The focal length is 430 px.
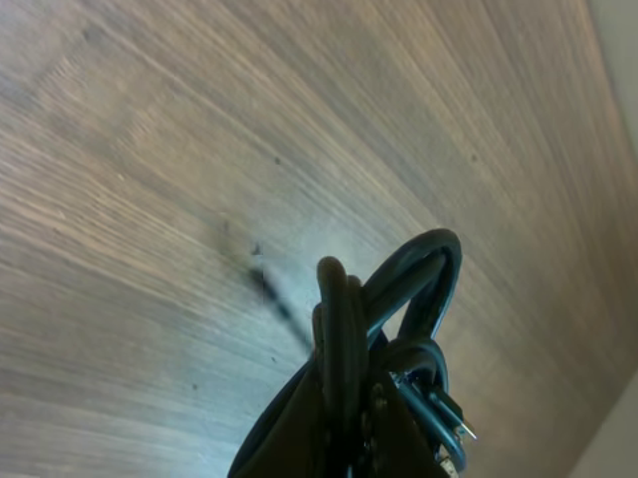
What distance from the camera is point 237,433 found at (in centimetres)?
32.1

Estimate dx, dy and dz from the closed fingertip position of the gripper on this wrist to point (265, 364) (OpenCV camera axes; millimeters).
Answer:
(-44, 56, 218)

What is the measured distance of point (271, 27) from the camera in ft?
0.780

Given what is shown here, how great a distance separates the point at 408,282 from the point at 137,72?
176 millimetres

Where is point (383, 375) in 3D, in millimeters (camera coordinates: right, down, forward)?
(14, 28, 89)

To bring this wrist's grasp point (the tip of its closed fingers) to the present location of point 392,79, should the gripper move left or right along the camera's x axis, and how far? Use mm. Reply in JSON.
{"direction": "right", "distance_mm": 44}

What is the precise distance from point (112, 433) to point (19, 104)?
0.636 feet

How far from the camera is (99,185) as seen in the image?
0.731ft

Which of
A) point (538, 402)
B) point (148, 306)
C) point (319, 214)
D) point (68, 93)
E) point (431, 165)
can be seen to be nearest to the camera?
point (68, 93)

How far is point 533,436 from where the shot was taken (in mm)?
601

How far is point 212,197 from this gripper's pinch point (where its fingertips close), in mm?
181

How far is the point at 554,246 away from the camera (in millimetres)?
460

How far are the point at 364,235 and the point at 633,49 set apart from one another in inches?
12.11

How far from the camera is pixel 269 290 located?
293 mm

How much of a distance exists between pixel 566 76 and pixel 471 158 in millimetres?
132

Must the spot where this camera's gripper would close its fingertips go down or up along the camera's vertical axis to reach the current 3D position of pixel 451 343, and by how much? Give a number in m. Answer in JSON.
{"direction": "down", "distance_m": 0.070}

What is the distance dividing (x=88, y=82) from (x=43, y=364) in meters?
0.149

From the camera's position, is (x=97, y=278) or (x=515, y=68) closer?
(x=97, y=278)

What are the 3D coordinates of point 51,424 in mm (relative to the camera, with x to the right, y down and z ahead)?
(-150, 105, 251)

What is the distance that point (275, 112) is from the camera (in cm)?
25.5

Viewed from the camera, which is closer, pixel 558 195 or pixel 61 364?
pixel 61 364

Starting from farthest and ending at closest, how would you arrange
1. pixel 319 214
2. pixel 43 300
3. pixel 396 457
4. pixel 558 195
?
pixel 558 195 → pixel 319 214 → pixel 43 300 → pixel 396 457

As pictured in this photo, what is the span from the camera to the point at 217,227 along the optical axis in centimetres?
26.1

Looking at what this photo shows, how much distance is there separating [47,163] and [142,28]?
0.256ft

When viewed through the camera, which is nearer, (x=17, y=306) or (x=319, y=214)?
(x=17, y=306)

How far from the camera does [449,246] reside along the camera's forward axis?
0.131m

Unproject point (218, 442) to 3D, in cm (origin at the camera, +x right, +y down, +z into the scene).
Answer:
(-7.2, 14.8, 31.6)
